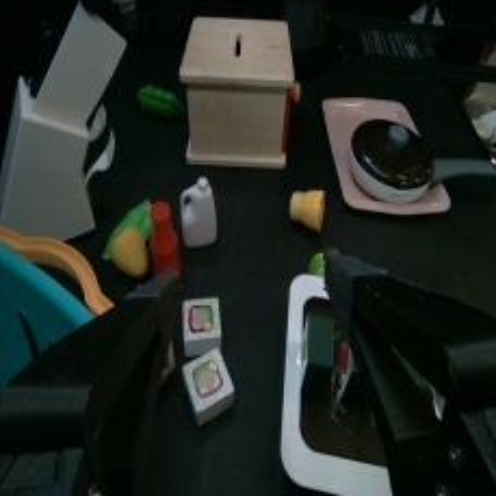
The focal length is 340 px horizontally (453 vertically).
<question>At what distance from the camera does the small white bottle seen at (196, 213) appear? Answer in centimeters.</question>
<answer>37.8 centimeters.</answer>
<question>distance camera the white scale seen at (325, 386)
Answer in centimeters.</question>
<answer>About 26.9 centimeters.</answer>
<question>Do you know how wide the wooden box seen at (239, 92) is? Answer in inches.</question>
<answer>I'd put it at 5.1 inches.</answer>
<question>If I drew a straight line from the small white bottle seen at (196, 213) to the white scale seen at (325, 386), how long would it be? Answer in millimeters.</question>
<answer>It's about 193 millimeters.</answer>
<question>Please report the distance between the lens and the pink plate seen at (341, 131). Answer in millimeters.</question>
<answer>Its depth is about 552 millimeters.</answer>
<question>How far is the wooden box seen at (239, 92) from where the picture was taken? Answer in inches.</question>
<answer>The wooden box seen at (239, 92) sits about 17.2 inches away.</answer>
